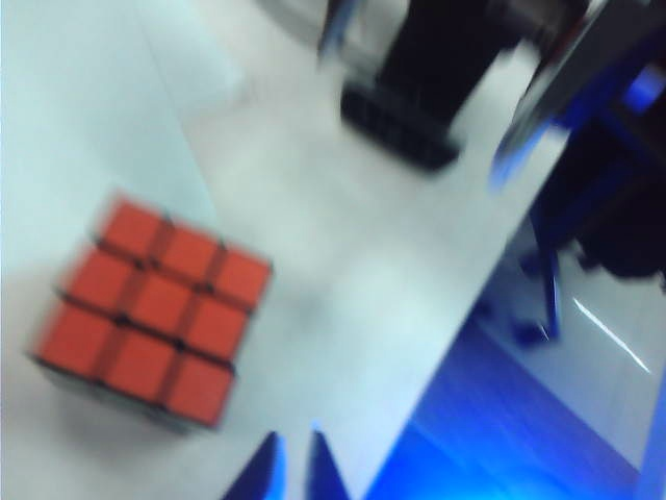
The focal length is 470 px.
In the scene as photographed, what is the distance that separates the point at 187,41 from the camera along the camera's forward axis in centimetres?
24.5

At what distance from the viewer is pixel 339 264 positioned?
0.24 metres

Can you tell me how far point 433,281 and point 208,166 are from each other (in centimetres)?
13.4

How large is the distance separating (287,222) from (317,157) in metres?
0.04

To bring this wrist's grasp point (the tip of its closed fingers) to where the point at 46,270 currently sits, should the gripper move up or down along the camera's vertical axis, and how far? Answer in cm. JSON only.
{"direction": "up", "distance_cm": 3.0}

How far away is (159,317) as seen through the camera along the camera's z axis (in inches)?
5.86

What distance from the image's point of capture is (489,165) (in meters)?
0.31

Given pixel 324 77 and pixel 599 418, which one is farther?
pixel 599 418

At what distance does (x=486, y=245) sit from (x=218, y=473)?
0.622 feet

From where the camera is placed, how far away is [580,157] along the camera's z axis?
2.581 ft

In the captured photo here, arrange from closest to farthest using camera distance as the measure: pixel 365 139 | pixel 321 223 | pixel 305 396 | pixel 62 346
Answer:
pixel 62 346, pixel 305 396, pixel 321 223, pixel 365 139

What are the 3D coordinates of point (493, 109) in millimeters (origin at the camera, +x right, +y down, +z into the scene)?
(103, -96, 323)

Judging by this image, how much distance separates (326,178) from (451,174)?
0.08 metres

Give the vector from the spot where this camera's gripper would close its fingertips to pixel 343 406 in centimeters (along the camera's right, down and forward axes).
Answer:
(1.0, 3.5, 12.7)

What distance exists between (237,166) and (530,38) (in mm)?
145

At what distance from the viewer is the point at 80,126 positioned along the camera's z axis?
0.698ft

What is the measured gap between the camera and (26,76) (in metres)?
0.21

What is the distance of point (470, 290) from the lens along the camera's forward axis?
10.63 inches

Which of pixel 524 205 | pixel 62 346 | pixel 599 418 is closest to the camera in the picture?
pixel 62 346

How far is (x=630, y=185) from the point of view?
0.70m

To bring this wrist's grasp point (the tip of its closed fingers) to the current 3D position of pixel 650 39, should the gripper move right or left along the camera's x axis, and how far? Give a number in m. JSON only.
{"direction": "right", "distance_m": 0.115}

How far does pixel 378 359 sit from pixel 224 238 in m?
0.10

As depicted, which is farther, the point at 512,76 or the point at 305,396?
the point at 512,76

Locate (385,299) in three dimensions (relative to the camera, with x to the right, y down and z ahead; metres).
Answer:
(0.023, 0.025, 0.247)

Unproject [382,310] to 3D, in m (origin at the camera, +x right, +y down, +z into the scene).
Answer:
(0.021, 0.031, 0.245)

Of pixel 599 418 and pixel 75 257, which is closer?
pixel 75 257

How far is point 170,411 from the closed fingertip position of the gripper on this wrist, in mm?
66
